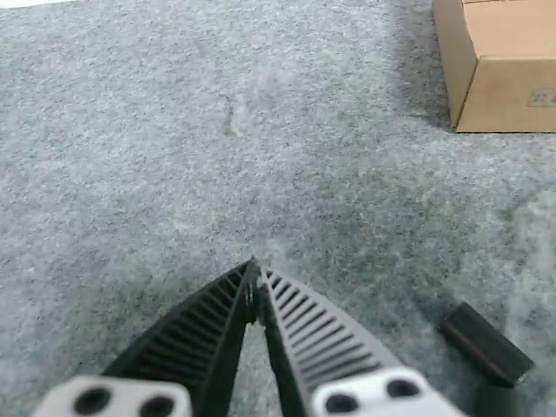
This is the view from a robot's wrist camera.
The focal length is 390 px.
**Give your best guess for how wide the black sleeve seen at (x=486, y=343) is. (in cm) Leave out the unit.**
1.7

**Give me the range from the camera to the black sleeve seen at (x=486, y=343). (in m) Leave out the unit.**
0.155

